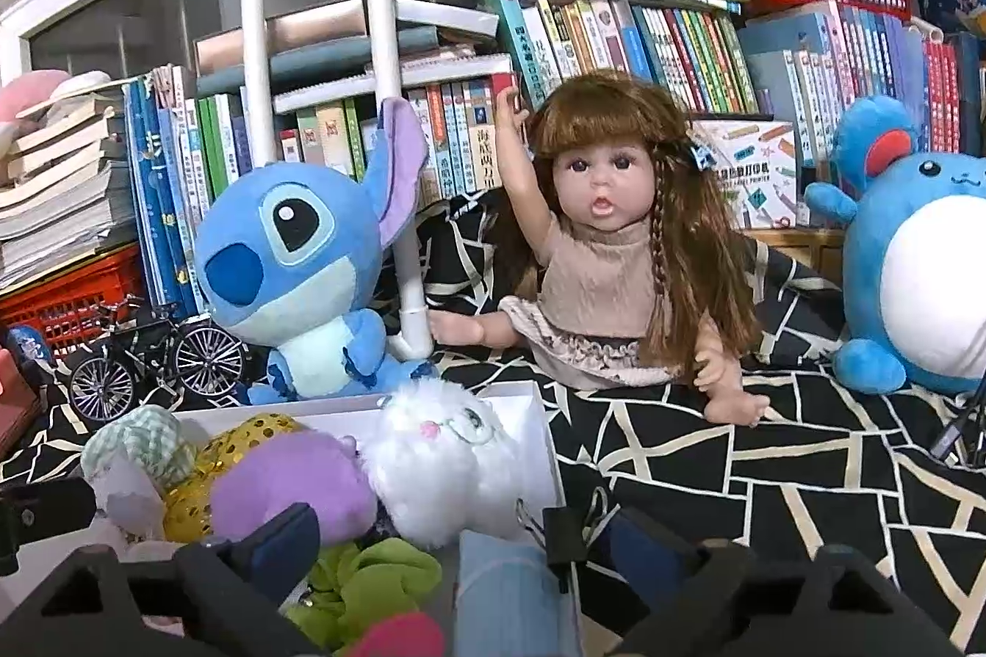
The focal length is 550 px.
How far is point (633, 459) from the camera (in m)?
0.30
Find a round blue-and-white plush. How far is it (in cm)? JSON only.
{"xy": [898, 275], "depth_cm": 29.0}
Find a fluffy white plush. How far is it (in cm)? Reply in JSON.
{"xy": [441, 461], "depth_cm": 22.9}
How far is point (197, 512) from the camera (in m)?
0.24
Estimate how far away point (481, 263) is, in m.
0.45
